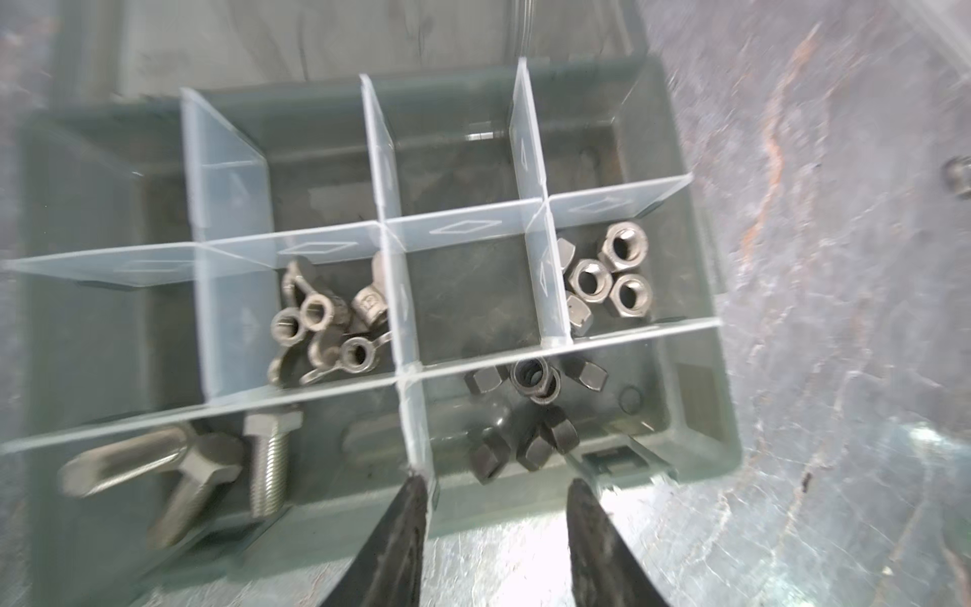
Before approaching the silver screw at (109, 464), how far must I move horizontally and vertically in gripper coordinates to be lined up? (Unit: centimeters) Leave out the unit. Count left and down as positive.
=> (15.9, 3.2)
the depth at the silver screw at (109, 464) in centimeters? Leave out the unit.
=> 14.0
